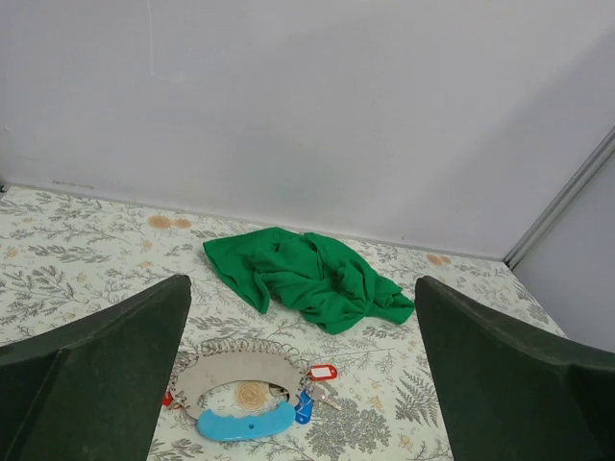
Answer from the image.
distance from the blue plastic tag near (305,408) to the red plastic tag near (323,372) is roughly 0.065m
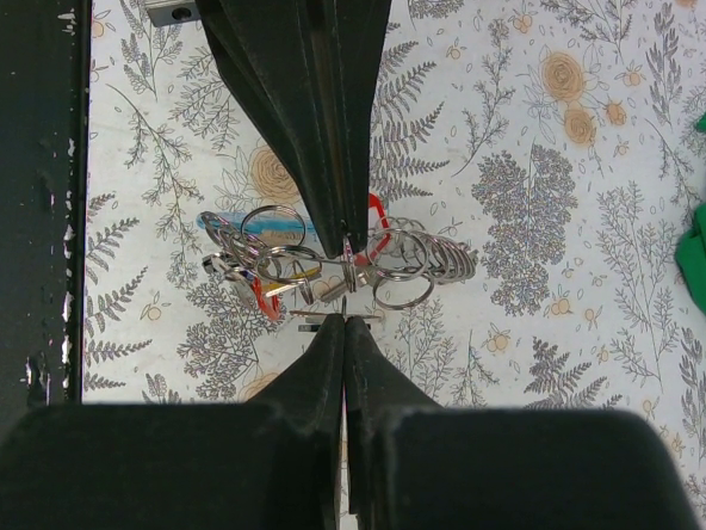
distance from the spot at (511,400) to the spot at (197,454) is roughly 0.332m
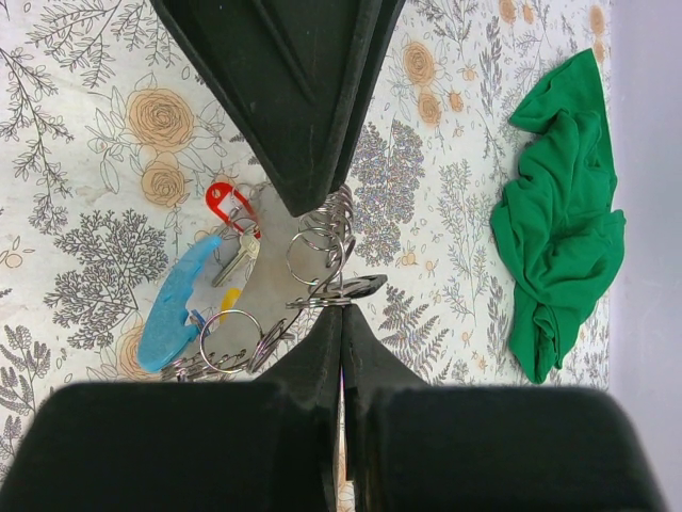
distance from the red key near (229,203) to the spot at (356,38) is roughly 0.195m
